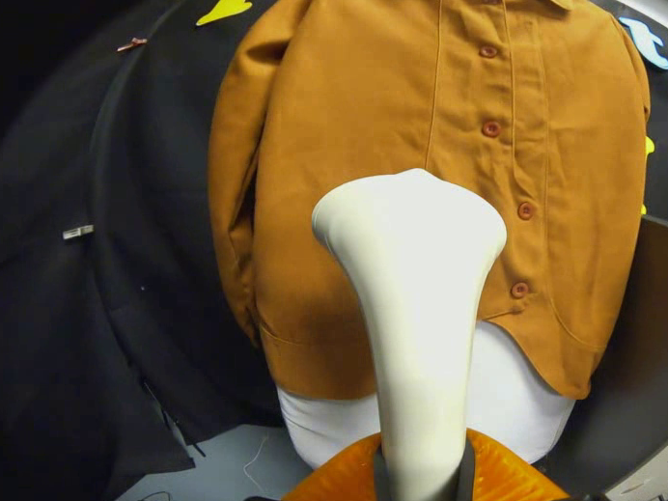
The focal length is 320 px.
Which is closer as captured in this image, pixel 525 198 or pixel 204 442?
pixel 525 198

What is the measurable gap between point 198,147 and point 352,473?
0.750m

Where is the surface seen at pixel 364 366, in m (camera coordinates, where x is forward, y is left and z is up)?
(0.268, -0.024, -0.119)

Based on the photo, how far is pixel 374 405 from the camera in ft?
0.916

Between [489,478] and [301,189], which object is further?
[301,189]

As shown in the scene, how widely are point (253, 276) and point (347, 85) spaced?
213mm

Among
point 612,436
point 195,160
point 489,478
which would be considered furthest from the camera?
point 195,160

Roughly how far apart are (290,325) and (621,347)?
1.110ft

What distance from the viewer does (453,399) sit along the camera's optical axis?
0.297 feet

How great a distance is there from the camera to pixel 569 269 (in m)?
0.222

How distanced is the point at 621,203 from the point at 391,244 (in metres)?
0.255

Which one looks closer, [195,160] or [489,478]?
[489,478]

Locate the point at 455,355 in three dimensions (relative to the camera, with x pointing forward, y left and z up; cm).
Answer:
(9.5, -4.0, -4.1)

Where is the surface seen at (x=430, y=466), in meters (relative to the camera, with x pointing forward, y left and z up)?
(0.082, -0.028, -0.087)

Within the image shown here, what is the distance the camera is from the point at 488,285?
24.2 cm

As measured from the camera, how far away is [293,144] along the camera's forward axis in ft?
0.800

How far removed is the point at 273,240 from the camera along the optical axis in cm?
26.0

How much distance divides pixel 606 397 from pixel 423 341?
33.1 centimetres

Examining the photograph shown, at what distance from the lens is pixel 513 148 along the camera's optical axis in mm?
217

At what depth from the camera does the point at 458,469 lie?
0.081m

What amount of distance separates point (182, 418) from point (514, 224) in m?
1.203

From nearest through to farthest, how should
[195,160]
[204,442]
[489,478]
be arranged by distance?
[489,478] < [195,160] < [204,442]

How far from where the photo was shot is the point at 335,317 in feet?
0.864
